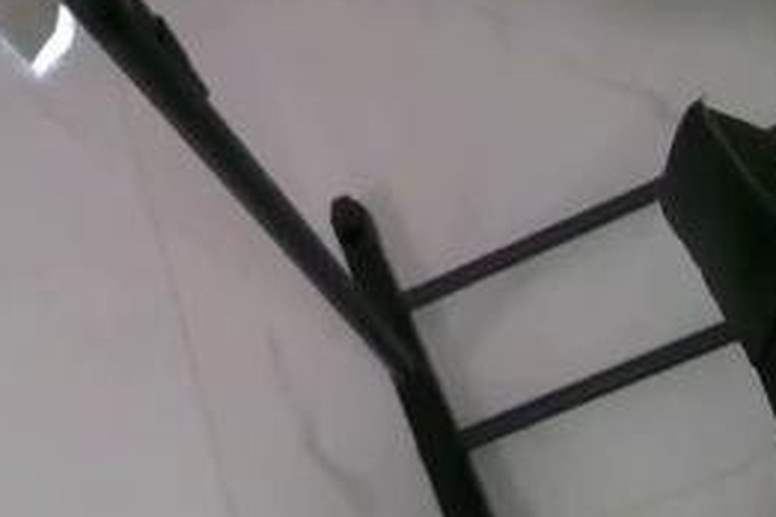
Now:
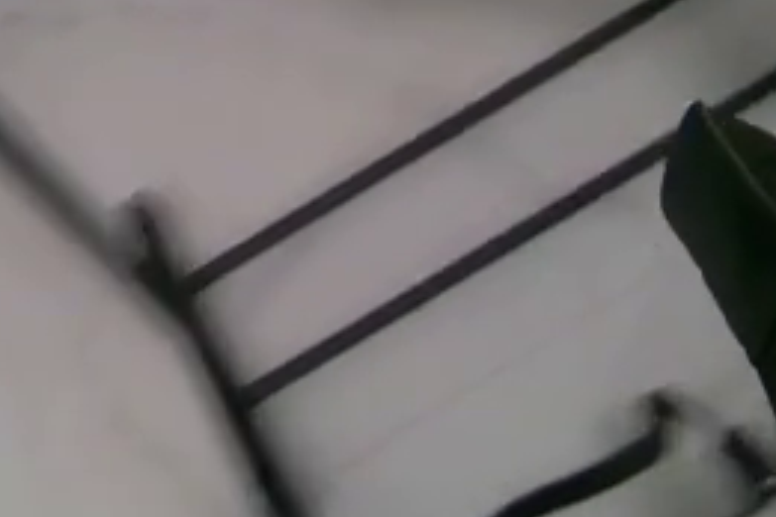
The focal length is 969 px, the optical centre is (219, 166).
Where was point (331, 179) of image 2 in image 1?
[573, 202]
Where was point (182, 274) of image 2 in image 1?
[396, 292]
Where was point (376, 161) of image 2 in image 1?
[628, 187]
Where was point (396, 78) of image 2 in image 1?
[659, 91]
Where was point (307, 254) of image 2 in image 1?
[539, 285]
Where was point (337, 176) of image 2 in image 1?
[580, 199]
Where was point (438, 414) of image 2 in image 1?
[688, 497]
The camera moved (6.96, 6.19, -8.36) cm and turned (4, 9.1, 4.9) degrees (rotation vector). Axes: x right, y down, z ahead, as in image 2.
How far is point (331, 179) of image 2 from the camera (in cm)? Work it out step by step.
Match in image 1: (573, 202)
Lens distortion: small
Corrected for the turn = (573, 202) rotated by (-4, -9.1, -4.9) degrees = (412, 244)
Disparity in x = 412 − 331 = 81 px
Pixels from centre = 412 − 219 = 193 px
Depth = (focal length × move right − pixels from centre × move ahead) ÷ disparity = (969 × 6.96 − 193 × (-8.36)) ÷ 81 = (6744.24 − (-1613.48)) ÷ 81 = 8357.72 ÷ 81 = 103.2 cm
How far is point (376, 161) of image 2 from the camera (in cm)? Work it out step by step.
Match in image 1: (628, 187)
Lens distortion: small
Corrected for the turn = (628, 187) rotated by (-4, -9.1, -4.9) degrees = (461, 225)
Disparity in x = 461 − 376 = 85 px
Pixels from centre = 461 − 219 = 242 px
Depth = (focal length × move right − pixels from centre × move ahead) ÷ disparity = (969 × 6.96 − 242 × (-8.36)) ÷ 85 = (6744.24 − (-2023.12)) ÷ 85 = 8767.36 ÷ 85 = 103.1 cm
